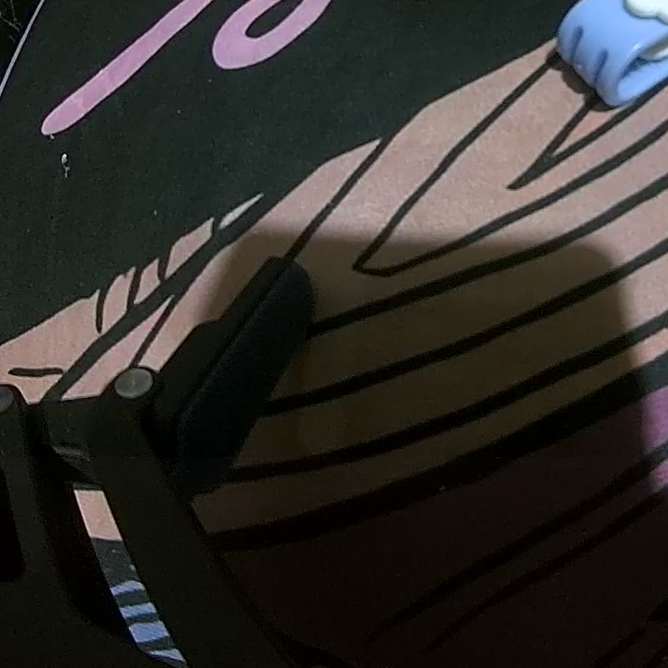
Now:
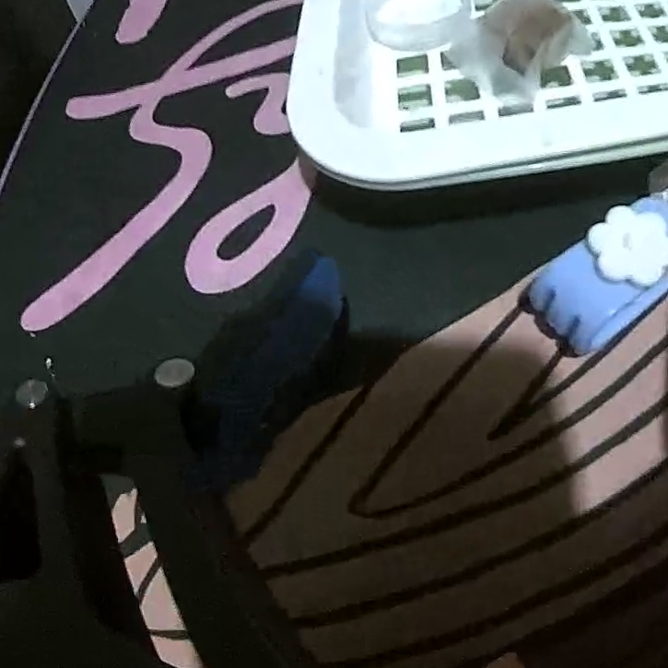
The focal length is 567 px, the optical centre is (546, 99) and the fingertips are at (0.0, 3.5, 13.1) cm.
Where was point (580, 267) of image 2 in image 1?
[608, 5]
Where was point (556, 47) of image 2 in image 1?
out of view
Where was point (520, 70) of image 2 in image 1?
out of view
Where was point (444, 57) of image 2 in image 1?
out of view
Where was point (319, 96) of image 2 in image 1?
out of view
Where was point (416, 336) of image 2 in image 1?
[441, 90]
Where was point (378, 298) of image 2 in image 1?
[404, 57]
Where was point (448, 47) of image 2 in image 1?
out of view
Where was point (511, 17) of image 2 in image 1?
out of view
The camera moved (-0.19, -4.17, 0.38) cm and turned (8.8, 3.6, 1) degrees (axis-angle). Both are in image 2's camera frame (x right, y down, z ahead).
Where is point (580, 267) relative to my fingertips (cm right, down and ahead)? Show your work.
Same point in image 1: (608, 5)
Lens distortion: small
Corrected for the turn = (608, 5) rotated by (-8.8, -3.6, -1) degrees = (571, 92)
Disparity in y = 92 - 267 = -175 px
Pixels from centre = 92 - 99 = -7 px
Depth = (focal length * move down - pixels from centre * move ahead) / disparity = (567 * (-4.17) - (-7) * 0.38) / (-175) = (-2364.39 - (-2.66)) / (-175) = -2361.73 / (-175) = 13.5 cm
Right of the camera = (x - centre x) * depth / focal length = (580 - 546) * 13.5 / 567 = 0.8 cm
Down from the camera = (y - centre y) * depth / focal length = (267 - 99) * 13.5 / 567 = 4.0 cm
From the fingertips = (right, down, depth) - fingertips = (0.8, 4.0, 13.5) - (0.0, 3.5, 13.1) = (0.8, 0.5, 0.4) cm
Between the fingers? yes
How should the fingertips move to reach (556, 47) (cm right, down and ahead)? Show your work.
Same point in image 1: out of view, so can't triangulate
Estimated depth ≈ 18.7 cm
Right of the camera = (x - centre x) * depth / focal length = (556 - 546) * 18.7 / 567 = 0.3 cm
Down from the camera = (y - centre y) * depth / focal length = (47 - 99) * 18.7 / 567 = -1.7 cm
From the fingertips = (right, down, depth) - fingertips = (0.3, -1.7, 18.7) - (0.0, 3.5, 13.1) = (0.3, -5.2, 5.6) cm
Between the fingers? no
